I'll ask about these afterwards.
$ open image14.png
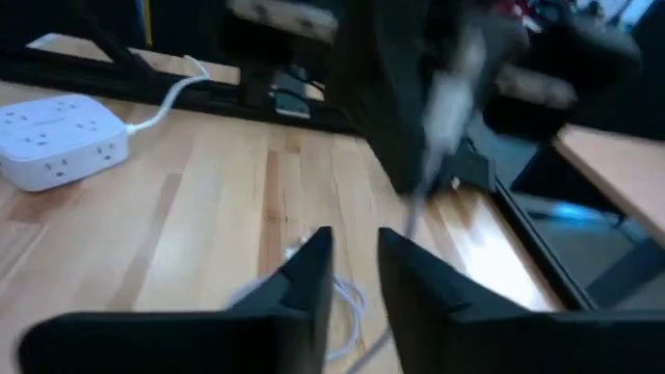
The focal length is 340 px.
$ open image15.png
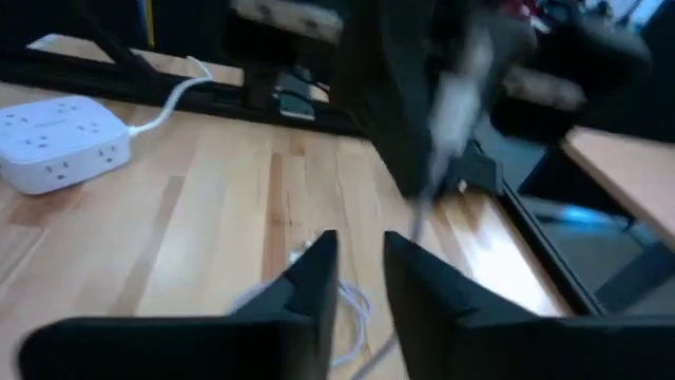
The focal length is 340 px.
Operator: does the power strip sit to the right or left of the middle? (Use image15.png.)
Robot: left
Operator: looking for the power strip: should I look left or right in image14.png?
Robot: left
